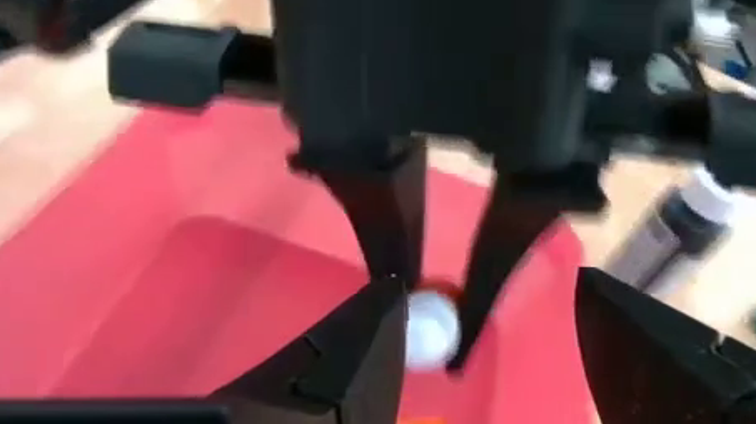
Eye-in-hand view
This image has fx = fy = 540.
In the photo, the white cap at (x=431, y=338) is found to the left of the gripper.
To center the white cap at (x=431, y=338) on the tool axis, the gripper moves 0.013 m to the left and 0.026 m down.
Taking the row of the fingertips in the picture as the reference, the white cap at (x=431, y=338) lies below it.
